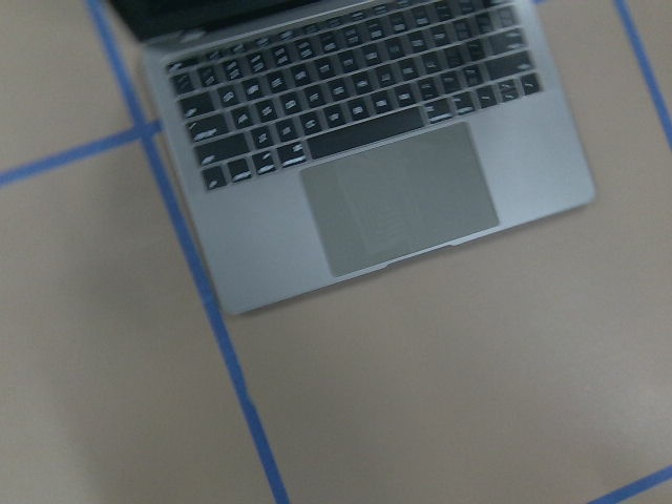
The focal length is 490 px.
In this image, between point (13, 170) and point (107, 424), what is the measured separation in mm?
191

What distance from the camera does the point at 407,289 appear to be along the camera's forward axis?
0.366 m

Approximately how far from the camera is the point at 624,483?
0.377m

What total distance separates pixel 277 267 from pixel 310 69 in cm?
14.5

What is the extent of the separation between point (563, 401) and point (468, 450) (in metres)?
0.083

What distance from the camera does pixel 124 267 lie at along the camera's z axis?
1.135 feet

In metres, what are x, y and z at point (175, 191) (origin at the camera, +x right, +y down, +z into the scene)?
(-0.115, -0.045, 0.350)

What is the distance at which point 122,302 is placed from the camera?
345 millimetres

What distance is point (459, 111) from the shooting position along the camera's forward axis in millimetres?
364

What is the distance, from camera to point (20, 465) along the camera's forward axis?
33.5 cm

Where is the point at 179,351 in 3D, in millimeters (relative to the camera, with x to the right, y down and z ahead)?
(-112, 70, 349)

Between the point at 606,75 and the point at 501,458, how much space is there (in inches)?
12.25

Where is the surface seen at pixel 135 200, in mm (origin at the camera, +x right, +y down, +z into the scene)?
(-143, -39, 348)

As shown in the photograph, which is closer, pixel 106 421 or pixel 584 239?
pixel 106 421

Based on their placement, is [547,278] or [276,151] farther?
[547,278]

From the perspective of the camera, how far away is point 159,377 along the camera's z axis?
347 millimetres

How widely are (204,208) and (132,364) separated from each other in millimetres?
122

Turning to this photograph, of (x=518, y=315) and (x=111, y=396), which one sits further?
(x=518, y=315)

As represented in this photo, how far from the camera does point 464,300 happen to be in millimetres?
370

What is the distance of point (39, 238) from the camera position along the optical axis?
34.1cm

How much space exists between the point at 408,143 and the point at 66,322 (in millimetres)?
276
